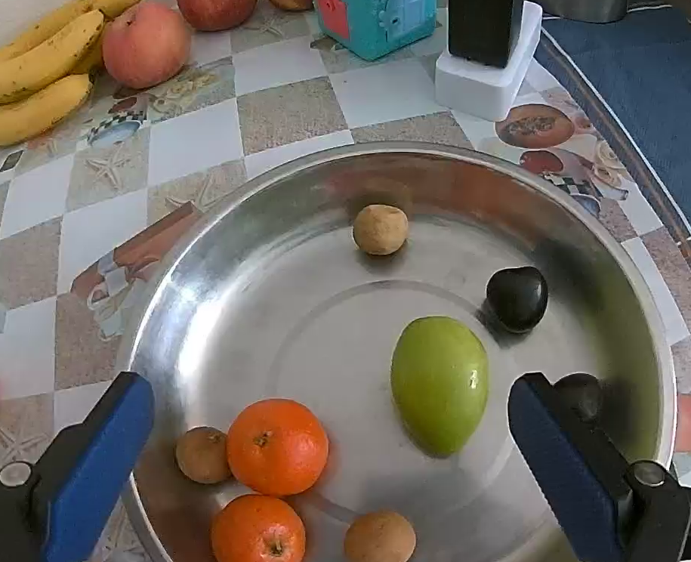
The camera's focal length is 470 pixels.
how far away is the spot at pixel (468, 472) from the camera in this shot 17.7 centimeters
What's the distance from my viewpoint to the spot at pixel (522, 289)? 18.8 centimeters
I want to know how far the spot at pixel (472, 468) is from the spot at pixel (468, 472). 0.2 centimeters
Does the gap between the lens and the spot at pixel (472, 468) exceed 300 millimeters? no
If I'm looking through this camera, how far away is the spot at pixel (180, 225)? 25.4 centimeters
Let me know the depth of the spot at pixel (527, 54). 26.6 centimeters
